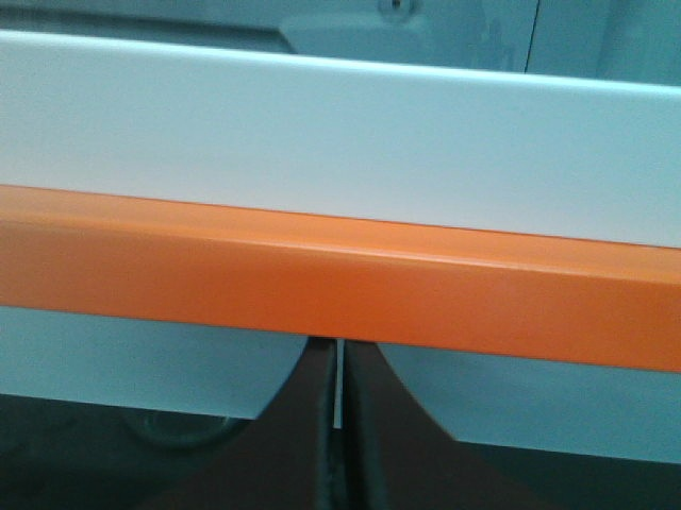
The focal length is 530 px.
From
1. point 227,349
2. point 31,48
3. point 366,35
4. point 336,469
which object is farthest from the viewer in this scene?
point 366,35

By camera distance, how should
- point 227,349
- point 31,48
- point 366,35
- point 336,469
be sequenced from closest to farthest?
point 336,469 < point 31,48 < point 227,349 < point 366,35

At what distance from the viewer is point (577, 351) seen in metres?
0.111

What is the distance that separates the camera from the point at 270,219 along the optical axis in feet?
0.374

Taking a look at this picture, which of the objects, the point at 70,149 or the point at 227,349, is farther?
the point at 227,349

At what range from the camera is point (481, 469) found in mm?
64

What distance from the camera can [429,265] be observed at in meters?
0.109

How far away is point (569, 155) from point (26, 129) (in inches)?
4.57

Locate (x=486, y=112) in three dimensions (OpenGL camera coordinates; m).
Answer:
(0.029, 0.026, -0.109)

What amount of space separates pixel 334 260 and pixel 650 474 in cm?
32.2

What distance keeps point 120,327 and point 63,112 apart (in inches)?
3.22

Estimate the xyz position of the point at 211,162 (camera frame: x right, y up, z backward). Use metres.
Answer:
(-0.029, 0.016, -0.114)

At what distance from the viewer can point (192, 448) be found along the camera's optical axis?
0.309 meters

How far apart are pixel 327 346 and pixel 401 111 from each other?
0.051 m

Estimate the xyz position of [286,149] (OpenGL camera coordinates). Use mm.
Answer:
(-13, 19, -113)

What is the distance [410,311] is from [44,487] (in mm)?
268

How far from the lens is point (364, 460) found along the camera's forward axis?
0.218ft

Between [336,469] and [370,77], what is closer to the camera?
[336,469]

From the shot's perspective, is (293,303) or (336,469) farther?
(293,303)

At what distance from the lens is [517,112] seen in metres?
0.110

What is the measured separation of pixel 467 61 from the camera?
730mm

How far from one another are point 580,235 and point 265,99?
7.3 centimetres

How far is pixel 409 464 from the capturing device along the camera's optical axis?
6.4 cm
